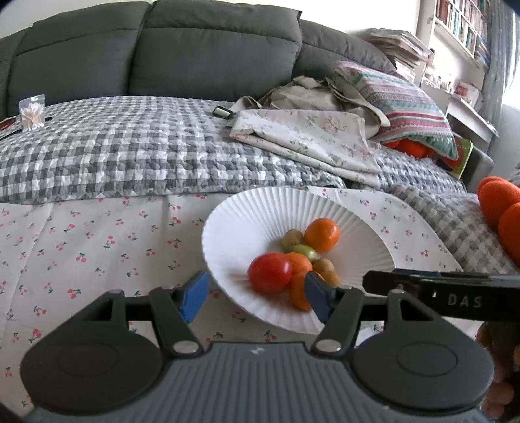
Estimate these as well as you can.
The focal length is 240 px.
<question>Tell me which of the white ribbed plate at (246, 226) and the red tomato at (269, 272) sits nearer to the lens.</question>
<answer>the red tomato</answer>
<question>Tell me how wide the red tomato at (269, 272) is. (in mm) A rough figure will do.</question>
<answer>approx. 40 mm</answer>
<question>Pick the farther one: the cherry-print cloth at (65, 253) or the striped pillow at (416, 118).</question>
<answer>the striped pillow</answer>
